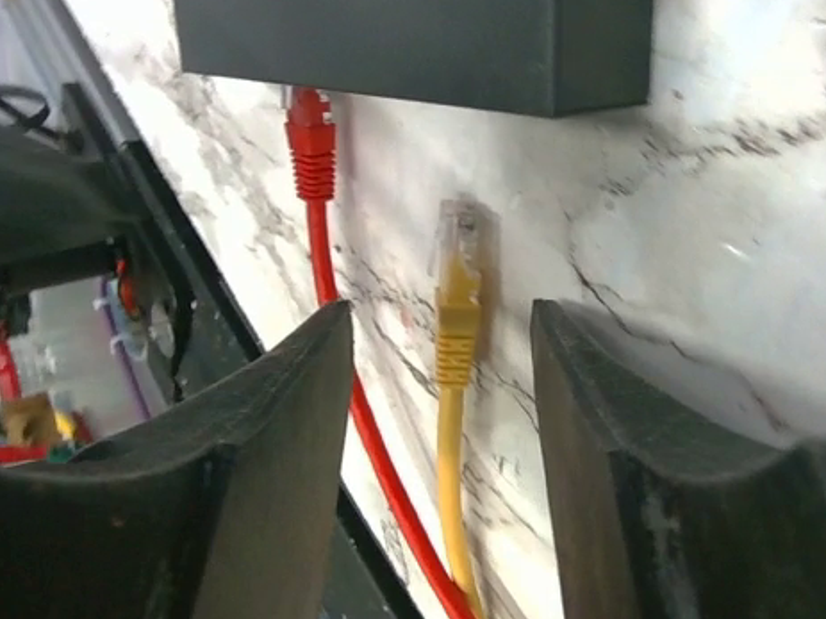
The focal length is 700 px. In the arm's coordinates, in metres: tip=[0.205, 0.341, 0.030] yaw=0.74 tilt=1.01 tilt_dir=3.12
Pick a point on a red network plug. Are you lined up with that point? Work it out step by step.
Red network plug: at (309, 148)
Spot straight below the gripper: (484, 302)
Gap right in the picture ≈ -0.059 m
Gap up in the picture ≈ 0.030 m
Picture right, in the arm's axes = (cos(yaw), sin(yaw)) = (cos(0.74), sin(0.74)) = (0.738, 0.674)
Picture up, in the arm's axes = (-sin(yaw), cos(yaw)) = (-0.674, 0.738)
Move = gap right × picture right + gap up × picture up = -0.059 × (0.738, 0.674) + 0.030 × (-0.674, 0.738) = (-0.064, -0.018) m
Goal = tip + move = (0.205, 0.341) + (-0.064, -0.018) = (0.141, 0.323) m
Length of the move = √((-0.064)² + (-0.018)²) = 0.066 m
Lined up (within 0.02 m)? 0.066 ≥ 0.02, so no
